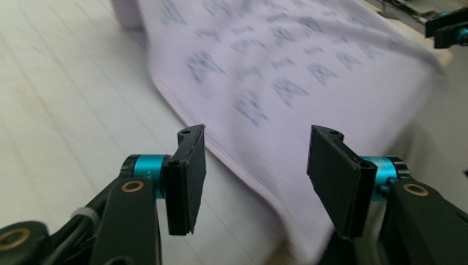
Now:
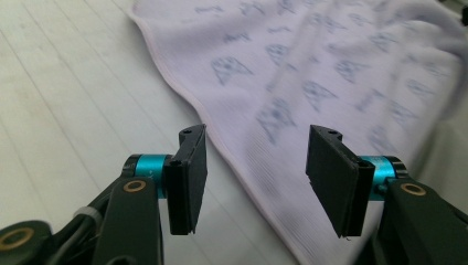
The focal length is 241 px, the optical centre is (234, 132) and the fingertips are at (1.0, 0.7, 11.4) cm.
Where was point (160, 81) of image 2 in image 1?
[148, 83]
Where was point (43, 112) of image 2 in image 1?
[38, 108]
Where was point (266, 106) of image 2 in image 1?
[241, 102]
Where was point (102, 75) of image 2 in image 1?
[94, 76]
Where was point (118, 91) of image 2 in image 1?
[109, 90]
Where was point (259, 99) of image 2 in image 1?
[234, 96]
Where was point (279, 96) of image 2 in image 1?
[252, 92]
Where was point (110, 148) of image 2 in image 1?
[100, 142]
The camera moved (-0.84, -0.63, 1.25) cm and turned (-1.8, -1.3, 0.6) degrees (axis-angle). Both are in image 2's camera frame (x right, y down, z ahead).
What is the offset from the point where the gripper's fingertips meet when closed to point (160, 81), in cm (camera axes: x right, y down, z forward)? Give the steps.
Same point in image 1: (148, 83)
Lens distortion: small
Without the rotation = (148, 83) rotated by (1.8, 1.3, -0.6) degrees = (153, 76)
Disparity in x = 153 - 160 = -7 px, too small to triangulate
Depth: about 15.8 cm
Right of the camera = (x - centre x) * depth / focal length = (160 - 234) * 15.8 / 241 = -4.9 cm
Down from the camera = (y - centre y) * depth / focal length = (81 - 132) * 15.8 / 241 = -3.3 cm
Offset = (right, down, depth) - fingertips = (-4.9, -3.3, 15.8) - (1.0, 0.7, 11.4) = (-5.9, -4.0, 4.4) cm
Between the fingers? no
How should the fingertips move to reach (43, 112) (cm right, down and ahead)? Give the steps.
Same point in image 1: (38, 108)
Lens distortion: small
Without the rotation = (38, 108) rotated by (1.8, 1.3, -0.6) degrees = (46, 103)
Disparity in y = 103 - 112 = -9 px, too small to triangulate
Depth: about 12.5 cm
Right of the camera = (x - centre x) * depth / focal length = (43 - 234) * 12.5 / 241 = -9.9 cm
Down from the camera = (y - centre y) * depth / focal length = (112 - 132) * 12.5 / 241 = -1.0 cm
Offset = (right, down, depth) - fingertips = (-9.9, -1.0, 12.5) - (1.0, 0.7, 11.4) = (-10.9, -1.7, 1.1) cm
Between the fingers? no
